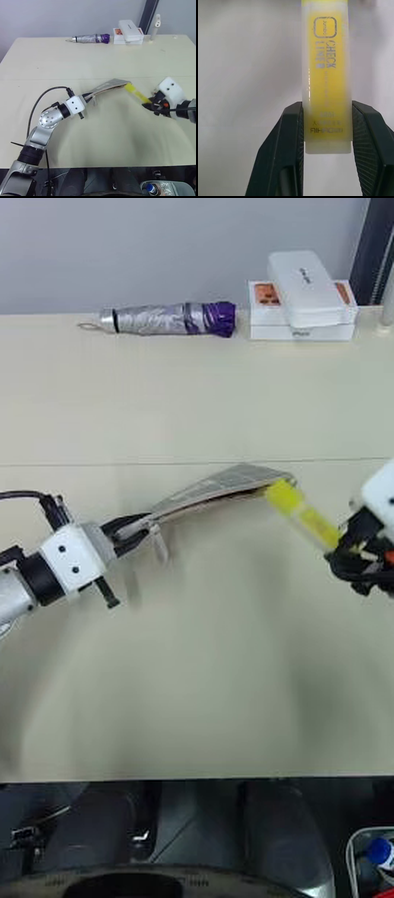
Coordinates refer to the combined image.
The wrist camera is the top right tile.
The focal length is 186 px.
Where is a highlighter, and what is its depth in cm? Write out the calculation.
Pixel: (325, 66)
Endpoints: (302, 66), (349, 64)
Size in the image = √((349 - 302)² + (66 - 64)²) = 47 px
Physical size ≈ 2.3 cm
Distance from the camera = focal length · physical size / size in the image = 186 · 2.3 / 47 = 9.1 cm
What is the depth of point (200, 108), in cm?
16.3
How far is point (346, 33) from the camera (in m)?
0.093
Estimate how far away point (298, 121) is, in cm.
7.3
